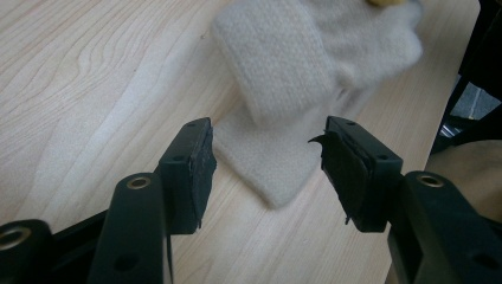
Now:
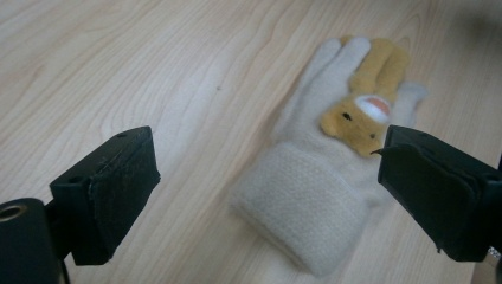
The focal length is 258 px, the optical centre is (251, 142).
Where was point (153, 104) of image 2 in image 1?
[135, 43]
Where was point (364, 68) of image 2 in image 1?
hidden
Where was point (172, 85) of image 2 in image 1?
[155, 27]
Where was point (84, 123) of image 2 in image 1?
[59, 52]
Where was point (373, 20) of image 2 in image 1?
out of view
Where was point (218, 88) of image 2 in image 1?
[202, 36]
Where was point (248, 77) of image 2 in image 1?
hidden
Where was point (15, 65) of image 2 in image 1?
out of view
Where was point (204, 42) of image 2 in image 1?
out of view
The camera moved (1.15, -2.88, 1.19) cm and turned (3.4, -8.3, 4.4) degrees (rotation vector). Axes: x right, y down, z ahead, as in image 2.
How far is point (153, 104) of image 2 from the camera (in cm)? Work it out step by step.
Same point in image 1: (135, 43)
Lens distortion: small
Corrected for the turn = (135, 43) rotated by (-3.4, 8.3, -4.4) degrees = (173, 72)
Parallax in y = 72 - 104 = -32 px
Pixels from centre = 72 - 142 = -70 px
Depth = (focal length * move down - pixels from centre * move ahead) / parallax = (258 * (-2.88) - (-70) * 1.19) / (-32) = (-743.04 - (-83.3)) / (-32) = -659.74 / (-32) = 20.6 cm
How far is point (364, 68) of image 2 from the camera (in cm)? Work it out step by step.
Same point in image 1: hidden, so can't triangulate
Depth ≈ 20.0 cm
